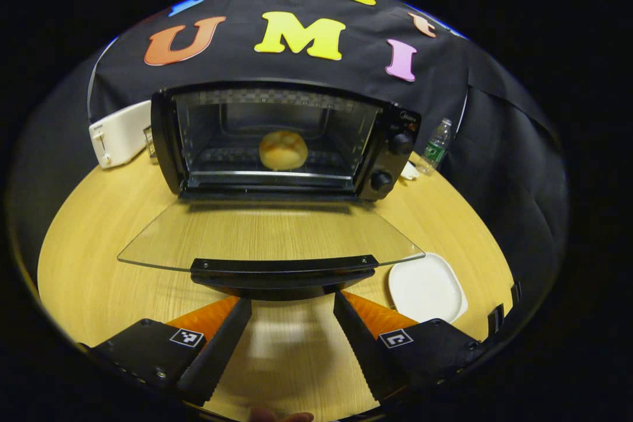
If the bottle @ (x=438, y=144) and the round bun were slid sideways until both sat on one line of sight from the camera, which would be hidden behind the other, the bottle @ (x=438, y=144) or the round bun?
The bottle.
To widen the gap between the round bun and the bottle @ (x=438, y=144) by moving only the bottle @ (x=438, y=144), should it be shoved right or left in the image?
Right.
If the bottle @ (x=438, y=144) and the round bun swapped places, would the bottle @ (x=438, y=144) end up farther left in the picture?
Yes.
